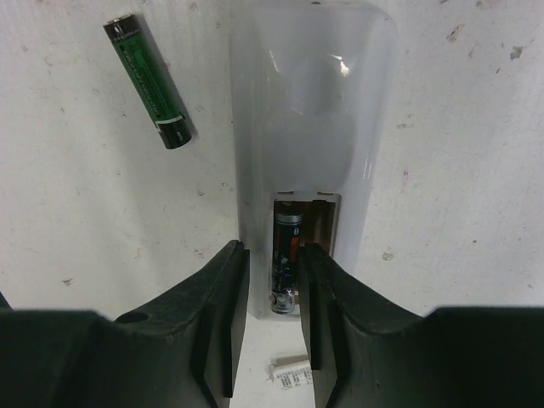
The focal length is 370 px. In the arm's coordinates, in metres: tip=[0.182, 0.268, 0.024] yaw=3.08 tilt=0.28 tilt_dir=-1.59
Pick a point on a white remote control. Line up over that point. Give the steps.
White remote control: pixel (309, 127)
Where the gripper would land: (272, 248)
Gap right in the image ≈ 0.012 m
Gap up in the image ≈ 0.054 m
Image right, in the arm's axes = (cos(yaw), sin(yaw)) = (cos(3.08), sin(3.08)) = (-0.998, 0.062)
Image up, in the arm's axes = (-sin(yaw), cos(yaw)) = (-0.062, -0.998)
Move = gap right × image right + gap up × image up = 0.012 × (-0.998, 0.062) + 0.054 × (-0.062, -0.998) = (-0.015, -0.053) m
New position = tip + move = (0.182, 0.268) + (-0.015, -0.053) = (0.167, 0.215) m
Length of the move = √((-0.015)² + (-0.053)²) = 0.055 m
Lined up to begin with (within 0.02 m)? 0.055 ≥ 0.02, so no
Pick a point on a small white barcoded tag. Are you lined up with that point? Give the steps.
Small white barcoded tag: pixel (292, 374)
Where the gripper would land: (272, 248)
Gap right in the image ≈ 0.012 m
Gap up in the image ≈ -0.105 m
Image right, in the arm's axes = (cos(yaw), sin(yaw)) = (cos(3.08), sin(3.08)) = (-0.998, 0.062)
Image up, in the arm's axes = (-sin(yaw), cos(yaw)) = (-0.062, -0.998)
Move = gap right × image right + gap up × image up = 0.012 × (-0.998, 0.062) + (-0.105) × (-0.062, -0.998) = (-0.005, 0.106) m
New position = tip + move = (0.182, 0.268) + (-0.005, 0.106) = (0.177, 0.374) m
Length of the move = √((-0.005)² + 0.106²) = 0.106 m
Lined up (within 0.02 m)? 0.106 ≥ 0.02, so no
